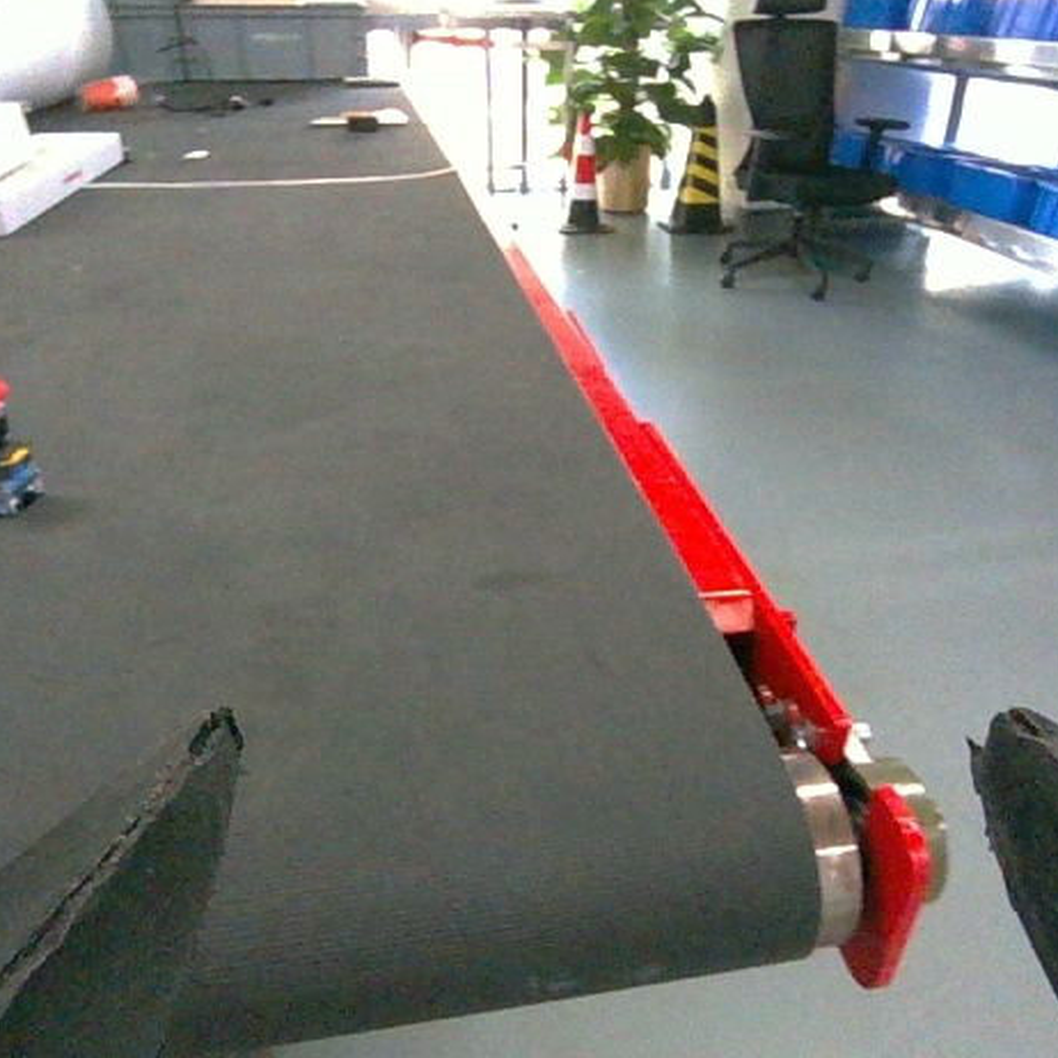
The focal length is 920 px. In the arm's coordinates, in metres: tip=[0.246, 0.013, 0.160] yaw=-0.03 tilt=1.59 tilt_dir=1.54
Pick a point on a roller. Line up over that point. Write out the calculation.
Roller: pixel (837, 839)
Where the gripper would land: below the image
Offset right in the image ≈ 0.120 m
Offset up in the image ≈ 0.198 m
Image right, in the arm's axes = (cos(yaw), sin(yaw)) = (cos(-0.03), sin(-0.03)) = (1.000, -0.030)
Image up, in the arm's axes = (-sin(yaw), cos(yaw)) = (0.030, 1.000)
Move = offset right × image right + offset up × image up = 0.120 × (1.000, -0.030) + 0.198 × (0.030, 1.000) = (0.126, 0.194) m
New position = tip + move = (0.246, 0.013) + (0.126, 0.194) = (0.372, 0.207) m
Length of the move = √(0.126² + 0.194²) = 0.231 m
Already lined up (within 0.02 m)? 0.231 ≥ 0.02, so no
